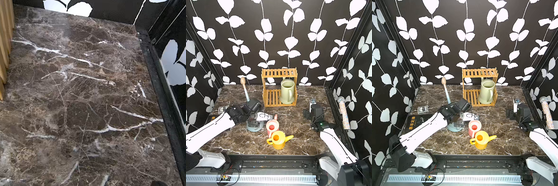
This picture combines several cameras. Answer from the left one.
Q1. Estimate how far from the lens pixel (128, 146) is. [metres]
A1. 0.313 m

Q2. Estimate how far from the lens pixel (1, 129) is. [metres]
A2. 0.252 m

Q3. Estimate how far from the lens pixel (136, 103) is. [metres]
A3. 0.371 m

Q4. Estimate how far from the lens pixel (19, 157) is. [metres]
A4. 0.241 m

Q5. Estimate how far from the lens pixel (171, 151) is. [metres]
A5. 0.337 m

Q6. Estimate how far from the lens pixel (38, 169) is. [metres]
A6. 0.243 m

